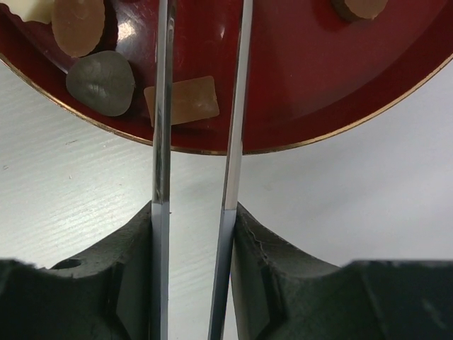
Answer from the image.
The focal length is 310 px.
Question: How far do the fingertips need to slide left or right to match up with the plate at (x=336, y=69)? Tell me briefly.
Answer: About 8.1 cm right.

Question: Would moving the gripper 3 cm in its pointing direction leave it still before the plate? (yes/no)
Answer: Yes

